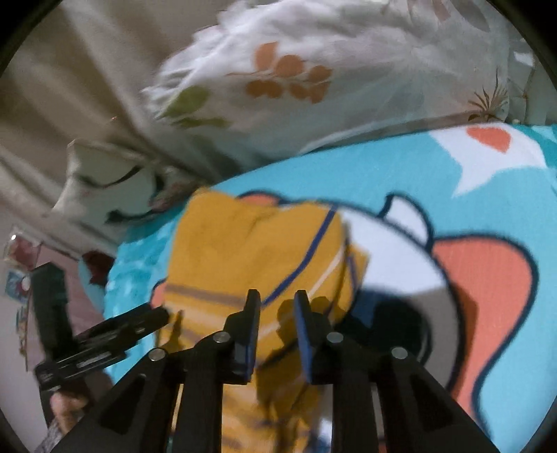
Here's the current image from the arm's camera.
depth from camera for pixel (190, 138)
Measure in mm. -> 314 mm
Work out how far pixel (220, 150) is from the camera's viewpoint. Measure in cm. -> 30 cm
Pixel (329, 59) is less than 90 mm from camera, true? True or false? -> False
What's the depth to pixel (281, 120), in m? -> 0.22 m
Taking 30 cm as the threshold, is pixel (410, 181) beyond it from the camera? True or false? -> False
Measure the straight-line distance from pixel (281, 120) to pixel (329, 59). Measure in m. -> 0.10 m
